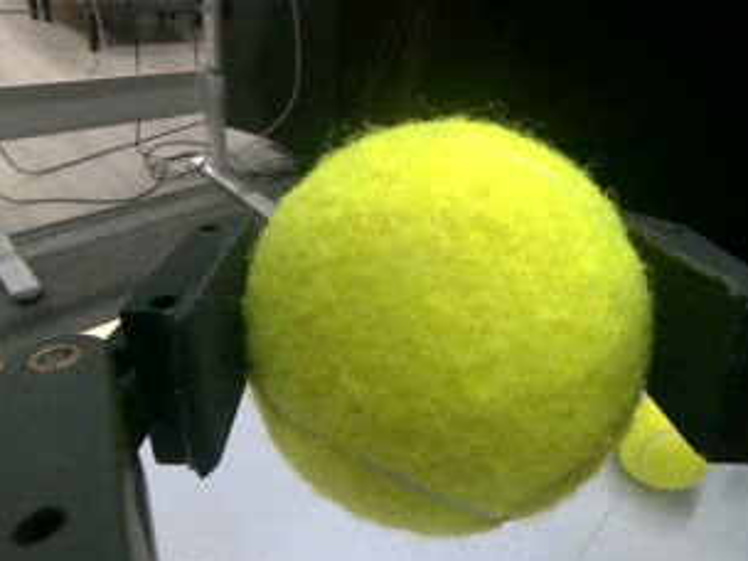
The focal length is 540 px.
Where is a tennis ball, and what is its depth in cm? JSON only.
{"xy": [446, 301], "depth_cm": 7.6}
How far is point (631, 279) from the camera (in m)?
0.085
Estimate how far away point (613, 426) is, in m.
0.086
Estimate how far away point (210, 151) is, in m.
2.006
